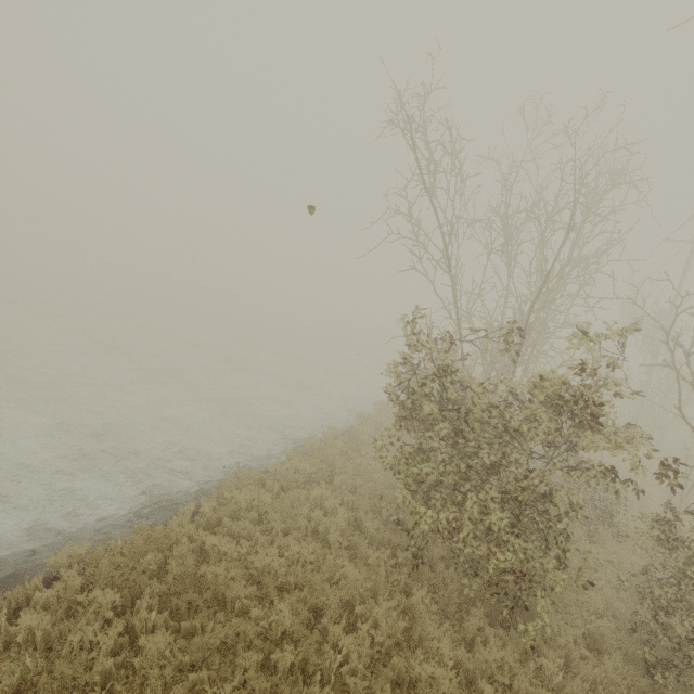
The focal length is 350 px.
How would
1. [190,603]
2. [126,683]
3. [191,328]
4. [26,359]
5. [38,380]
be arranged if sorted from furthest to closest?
[191,328], [26,359], [38,380], [190,603], [126,683]

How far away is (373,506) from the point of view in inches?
362

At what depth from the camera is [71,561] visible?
19.7 feet

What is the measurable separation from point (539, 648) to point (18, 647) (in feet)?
27.3

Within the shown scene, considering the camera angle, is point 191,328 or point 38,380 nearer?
point 38,380

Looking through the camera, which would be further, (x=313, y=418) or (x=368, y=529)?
(x=313, y=418)

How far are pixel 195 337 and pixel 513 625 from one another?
27.6 metres

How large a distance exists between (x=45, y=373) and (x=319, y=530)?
51.4 feet

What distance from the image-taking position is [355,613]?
247 inches

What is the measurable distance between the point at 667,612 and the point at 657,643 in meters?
1.45

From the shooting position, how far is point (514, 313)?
34.1ft

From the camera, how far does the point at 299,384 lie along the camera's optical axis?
2130 cm

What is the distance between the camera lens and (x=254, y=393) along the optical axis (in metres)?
18.5

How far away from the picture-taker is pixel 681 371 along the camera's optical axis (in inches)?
716

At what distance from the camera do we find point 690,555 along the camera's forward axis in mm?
5672

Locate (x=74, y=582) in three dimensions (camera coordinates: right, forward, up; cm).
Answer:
(-440, 560, -380)

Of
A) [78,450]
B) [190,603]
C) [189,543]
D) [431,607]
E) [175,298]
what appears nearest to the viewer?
[190,603]

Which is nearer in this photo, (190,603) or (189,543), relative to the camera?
(190,603)

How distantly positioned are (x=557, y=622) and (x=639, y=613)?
4.55 ft

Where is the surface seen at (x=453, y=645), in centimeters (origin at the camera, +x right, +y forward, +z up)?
(182, 592, -510)

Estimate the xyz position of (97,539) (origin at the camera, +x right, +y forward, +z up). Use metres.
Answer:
(-5.11, 7.09, -3.93)

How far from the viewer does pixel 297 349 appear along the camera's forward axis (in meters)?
30.8
